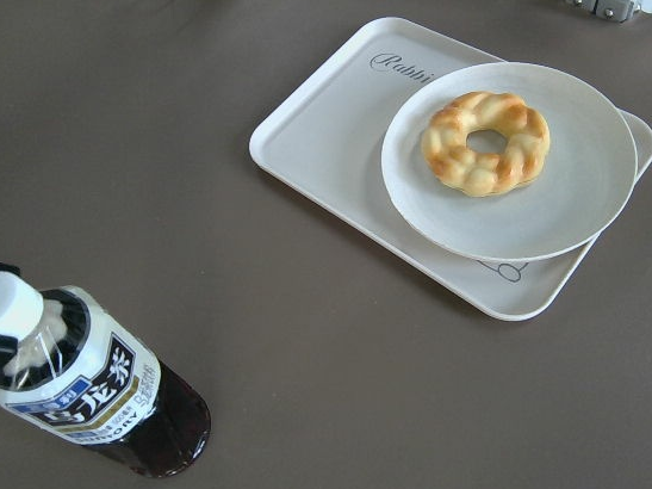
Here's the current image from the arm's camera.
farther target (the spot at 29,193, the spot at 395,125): spot at 29,193
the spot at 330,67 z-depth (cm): 56
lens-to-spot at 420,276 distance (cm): 44
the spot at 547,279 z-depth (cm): 41
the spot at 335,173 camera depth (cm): 50
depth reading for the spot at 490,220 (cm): 44
